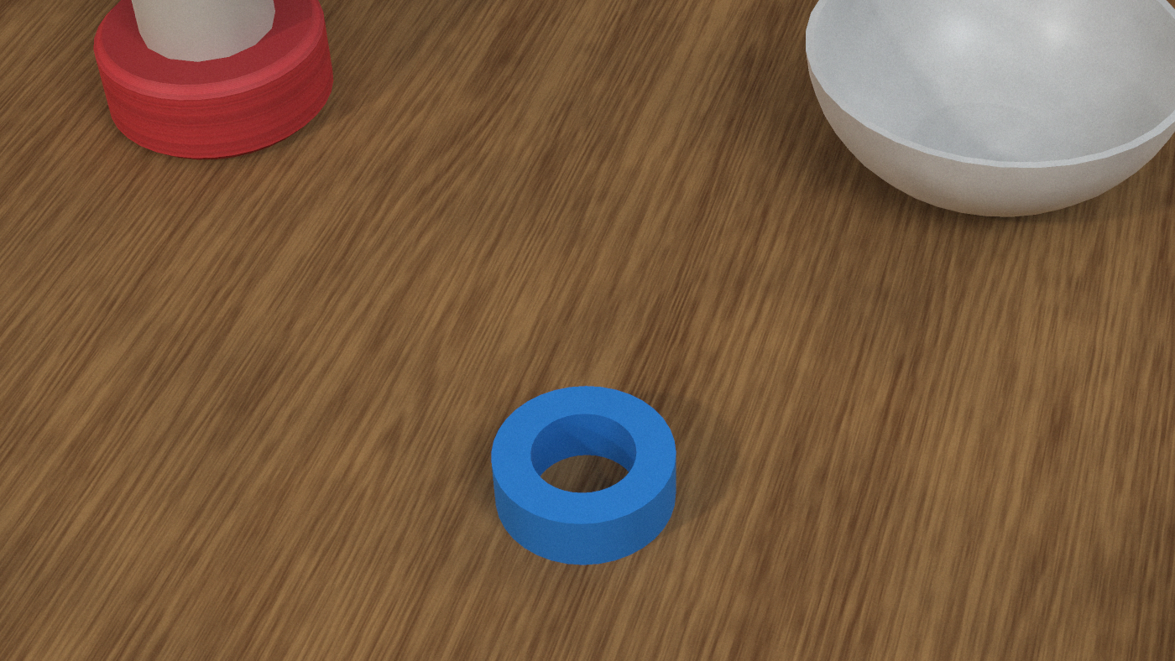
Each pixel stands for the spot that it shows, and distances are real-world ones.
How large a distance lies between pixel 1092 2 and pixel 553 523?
30.6cm

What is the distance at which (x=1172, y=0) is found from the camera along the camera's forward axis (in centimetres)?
189.7

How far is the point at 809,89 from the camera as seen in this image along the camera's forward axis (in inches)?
27.85

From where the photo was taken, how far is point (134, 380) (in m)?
0.60

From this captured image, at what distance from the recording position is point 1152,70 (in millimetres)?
660

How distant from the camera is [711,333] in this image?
61.2cm

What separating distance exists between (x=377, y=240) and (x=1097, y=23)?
0.28 metres

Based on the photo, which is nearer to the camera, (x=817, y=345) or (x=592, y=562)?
(x=592, y=562)

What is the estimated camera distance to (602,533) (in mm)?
534

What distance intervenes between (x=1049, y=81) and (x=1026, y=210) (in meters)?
0.09

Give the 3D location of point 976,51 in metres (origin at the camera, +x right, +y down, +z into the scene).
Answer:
(0.149, -0.107, 0.700)

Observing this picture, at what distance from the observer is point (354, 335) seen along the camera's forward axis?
617mm

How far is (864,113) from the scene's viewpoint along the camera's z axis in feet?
2.22

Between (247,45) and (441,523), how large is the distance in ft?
0.72

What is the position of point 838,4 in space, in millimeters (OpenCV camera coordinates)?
(93, -120, 672)

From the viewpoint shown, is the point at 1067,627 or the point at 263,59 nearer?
the point at 1067,627

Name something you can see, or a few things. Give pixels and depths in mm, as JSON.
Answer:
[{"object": "bowl", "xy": [997, 96], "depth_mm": 693}]

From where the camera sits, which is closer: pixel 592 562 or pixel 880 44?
pixel 592 562
